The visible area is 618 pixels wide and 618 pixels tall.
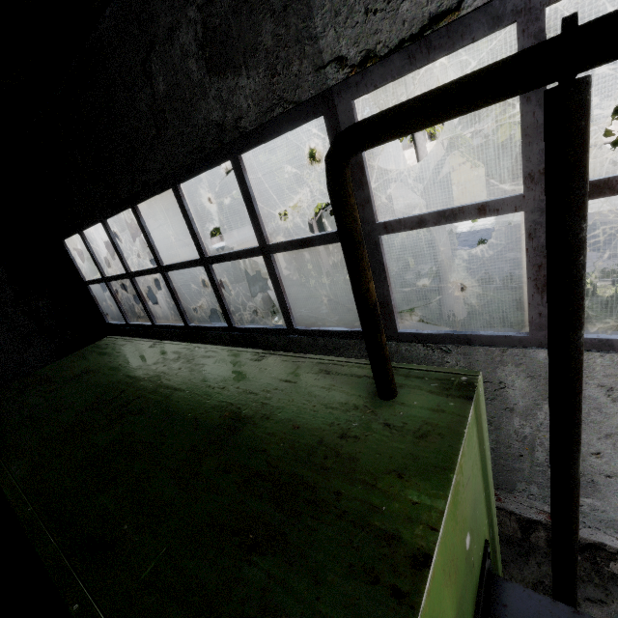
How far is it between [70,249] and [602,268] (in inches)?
582

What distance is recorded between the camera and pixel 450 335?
10.0ft

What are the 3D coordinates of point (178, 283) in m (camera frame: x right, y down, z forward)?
(-5.52, -1.08, 13.03)

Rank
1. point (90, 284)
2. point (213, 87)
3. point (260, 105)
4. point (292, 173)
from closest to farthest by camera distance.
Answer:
1. point (260, 105)
2. point (213, 87)
3. point (90, 284)
4. point (292, 173)

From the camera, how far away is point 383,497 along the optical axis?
140 cm

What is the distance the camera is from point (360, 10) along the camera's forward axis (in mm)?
2285

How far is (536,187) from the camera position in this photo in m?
2.21

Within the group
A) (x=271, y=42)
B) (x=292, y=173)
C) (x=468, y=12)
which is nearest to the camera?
(x=468, y=12)

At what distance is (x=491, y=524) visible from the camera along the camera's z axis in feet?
7.24

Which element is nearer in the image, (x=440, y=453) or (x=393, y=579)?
(x=393, y=579)

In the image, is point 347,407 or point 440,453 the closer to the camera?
point 440,453

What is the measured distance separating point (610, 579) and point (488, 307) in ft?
22.7

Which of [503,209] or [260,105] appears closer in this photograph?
[503,209]

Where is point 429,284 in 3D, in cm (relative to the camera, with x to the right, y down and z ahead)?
(443, -91, 1139)

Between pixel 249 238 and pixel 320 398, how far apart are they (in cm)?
1232

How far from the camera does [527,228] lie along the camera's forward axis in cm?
234

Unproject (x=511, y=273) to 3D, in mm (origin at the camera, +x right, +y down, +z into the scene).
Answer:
(6496, -1132, 9922)

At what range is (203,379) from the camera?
2.98 meters

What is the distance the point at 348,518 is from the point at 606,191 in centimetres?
254

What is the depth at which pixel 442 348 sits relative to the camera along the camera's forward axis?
10.2 ft

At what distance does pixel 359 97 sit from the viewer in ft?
8.55

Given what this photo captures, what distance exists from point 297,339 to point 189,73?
10.8 ft

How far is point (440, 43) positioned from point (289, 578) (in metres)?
3.21
